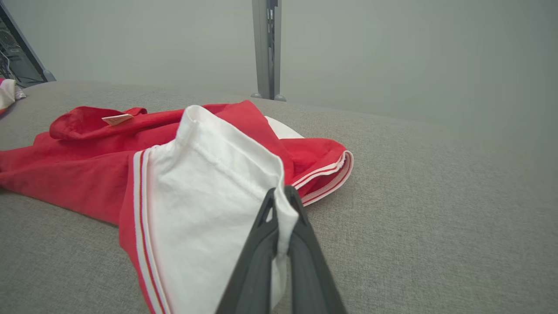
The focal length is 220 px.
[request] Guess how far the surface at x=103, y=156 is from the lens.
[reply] 0.198m
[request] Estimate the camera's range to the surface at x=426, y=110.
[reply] 0.573m
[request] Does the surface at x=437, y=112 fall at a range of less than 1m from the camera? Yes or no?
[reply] yes
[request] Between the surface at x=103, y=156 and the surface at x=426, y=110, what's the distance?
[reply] 0.694m
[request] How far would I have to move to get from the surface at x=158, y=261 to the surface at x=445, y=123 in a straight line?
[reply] 0.724m
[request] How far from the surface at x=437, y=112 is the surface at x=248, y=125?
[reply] 0.593m
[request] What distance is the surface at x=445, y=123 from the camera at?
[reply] 0.581m
